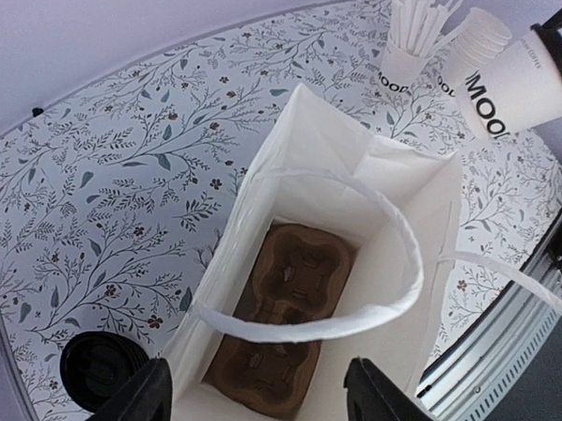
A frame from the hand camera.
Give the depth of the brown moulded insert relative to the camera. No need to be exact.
369mm
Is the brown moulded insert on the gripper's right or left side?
right
